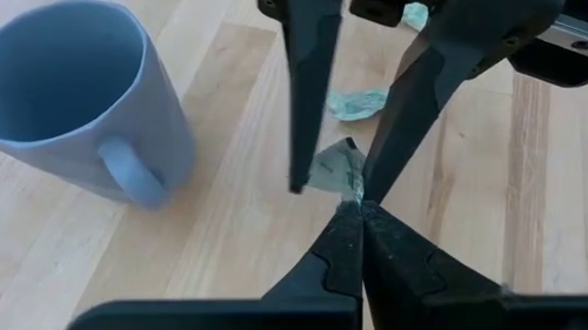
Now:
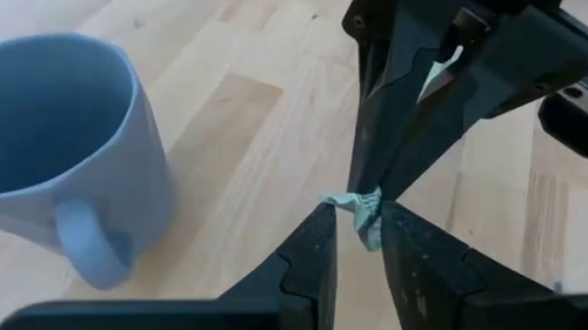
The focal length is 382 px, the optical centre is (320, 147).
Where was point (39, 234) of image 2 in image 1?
[89, 173]
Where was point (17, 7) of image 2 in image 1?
out of view
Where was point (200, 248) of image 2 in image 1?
[223, 179]
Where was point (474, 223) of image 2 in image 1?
[464, 129]
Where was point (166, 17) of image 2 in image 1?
out of view
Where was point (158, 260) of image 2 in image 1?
[189, 193]
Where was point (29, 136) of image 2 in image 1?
[61, 98]
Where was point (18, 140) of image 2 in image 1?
[52, 102]
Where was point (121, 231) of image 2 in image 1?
[155, 168]
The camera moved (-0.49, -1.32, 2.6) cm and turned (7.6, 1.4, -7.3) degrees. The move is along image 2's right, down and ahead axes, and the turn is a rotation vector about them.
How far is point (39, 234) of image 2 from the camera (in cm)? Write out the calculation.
In image 1: (89, 173)
Lens distortion: small
With the camera's turn undone = (89, 173) rotated by (-7.6, -1.4, 7.3) degrees = (68, 194)
Parallax in y = 194 - 234 = -40 px
Pixels from centre = 194 - 147 = 47 px
Depth = (focal length * move down - pixels from centre * move ahead) / parallax = (382 * (-1.32) - 47 * 2.6) / (-40) = (-504.24 - 122.2) / (-40) = -626.44 / (-40) = 15.7 cm
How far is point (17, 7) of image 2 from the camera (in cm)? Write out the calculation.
In image 1: out of view, so can't triangulate
Depth ~ 33.4 cm
